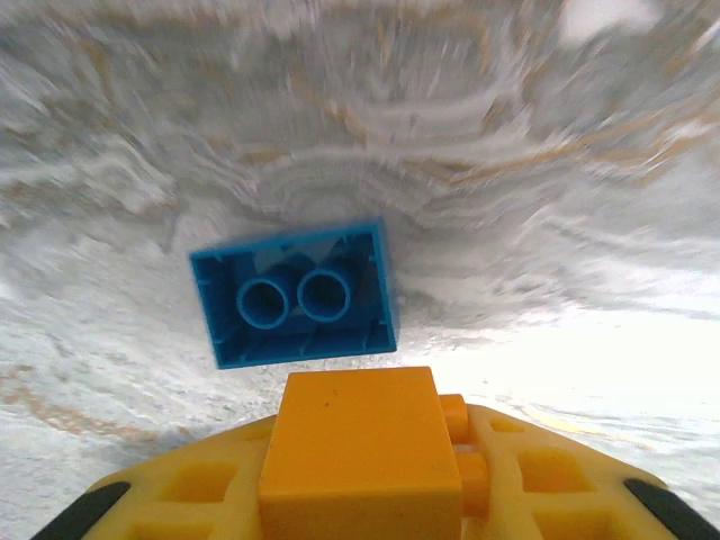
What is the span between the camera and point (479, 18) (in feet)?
0.36

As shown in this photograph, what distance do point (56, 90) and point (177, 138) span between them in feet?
0.13

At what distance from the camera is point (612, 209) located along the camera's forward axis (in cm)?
11.5

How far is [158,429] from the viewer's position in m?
0.15

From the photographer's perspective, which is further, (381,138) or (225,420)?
(225,420)

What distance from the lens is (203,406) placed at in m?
0.15

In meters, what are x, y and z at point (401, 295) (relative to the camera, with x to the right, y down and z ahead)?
(0.010, 0.007, 0.128)

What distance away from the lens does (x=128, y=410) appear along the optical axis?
15.1 cm

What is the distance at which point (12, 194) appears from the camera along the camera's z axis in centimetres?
13.7

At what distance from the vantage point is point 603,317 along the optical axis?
122 millimetres

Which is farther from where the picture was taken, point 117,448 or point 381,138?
point 117,448

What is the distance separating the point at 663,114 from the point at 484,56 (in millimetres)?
46

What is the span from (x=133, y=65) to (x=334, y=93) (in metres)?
0.06

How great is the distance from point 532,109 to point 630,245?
4.5 centimetres

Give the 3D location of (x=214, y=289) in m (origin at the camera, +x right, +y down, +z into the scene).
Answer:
(-0.041, 0.005, 0.121)

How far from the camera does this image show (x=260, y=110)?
0.12 meters

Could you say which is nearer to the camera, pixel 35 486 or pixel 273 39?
pixel 273 39

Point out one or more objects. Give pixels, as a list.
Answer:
- orange-yellow plastic brick (360, 444)
